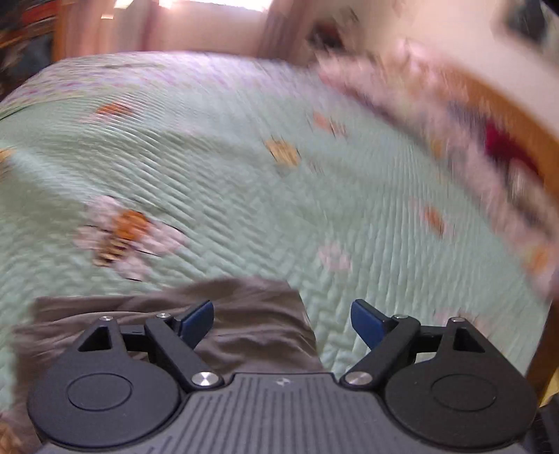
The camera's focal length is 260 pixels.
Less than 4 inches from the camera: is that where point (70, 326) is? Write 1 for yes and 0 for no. 0
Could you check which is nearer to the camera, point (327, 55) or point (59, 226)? point (59, 226)
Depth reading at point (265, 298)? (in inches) 9 inches
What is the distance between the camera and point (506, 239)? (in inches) 25 inches
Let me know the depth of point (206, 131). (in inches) 19 inches
